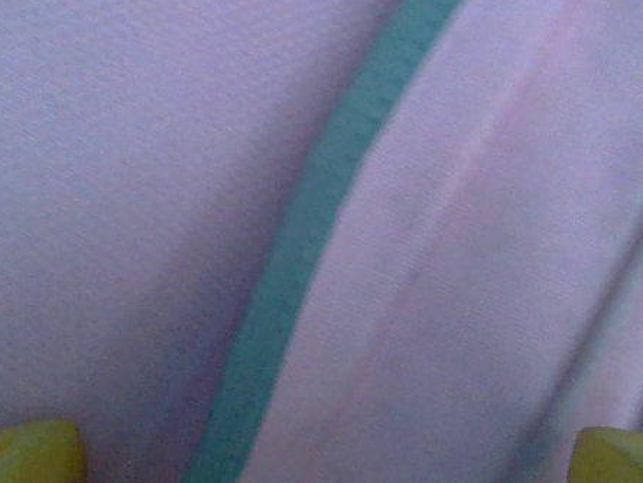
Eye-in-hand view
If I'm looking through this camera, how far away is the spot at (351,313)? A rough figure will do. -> 10 centimetres
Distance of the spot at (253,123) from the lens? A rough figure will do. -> 9 centimetres
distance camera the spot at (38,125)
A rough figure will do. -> 8 centimetres
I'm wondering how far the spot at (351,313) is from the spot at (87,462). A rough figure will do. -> 5 centimetres
